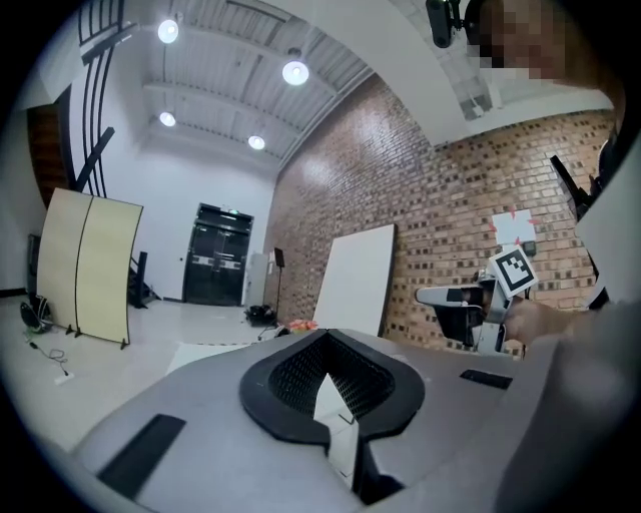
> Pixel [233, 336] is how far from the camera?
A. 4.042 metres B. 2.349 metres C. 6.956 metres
B.
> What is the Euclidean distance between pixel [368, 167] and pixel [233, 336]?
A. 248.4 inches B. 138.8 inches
B.
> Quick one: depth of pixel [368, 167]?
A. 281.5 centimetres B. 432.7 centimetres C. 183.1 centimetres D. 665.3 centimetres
C.
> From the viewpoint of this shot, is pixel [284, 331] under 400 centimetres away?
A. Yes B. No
A.
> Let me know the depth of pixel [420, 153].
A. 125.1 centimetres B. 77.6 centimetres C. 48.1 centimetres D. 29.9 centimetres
A.
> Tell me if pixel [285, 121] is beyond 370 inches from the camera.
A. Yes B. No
B.
